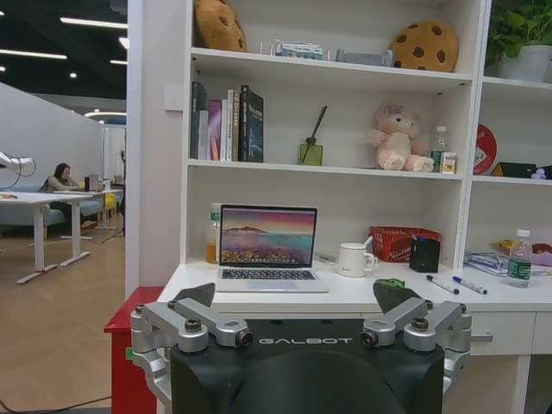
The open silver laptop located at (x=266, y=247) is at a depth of 1.07 metres.
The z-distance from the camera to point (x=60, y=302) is 2.65 metres.
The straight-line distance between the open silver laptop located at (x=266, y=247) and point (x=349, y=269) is 0.27 metres.
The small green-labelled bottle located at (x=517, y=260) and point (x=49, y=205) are 5.35 metres apart.
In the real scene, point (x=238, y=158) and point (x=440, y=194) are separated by 0.81 metres, point to point.
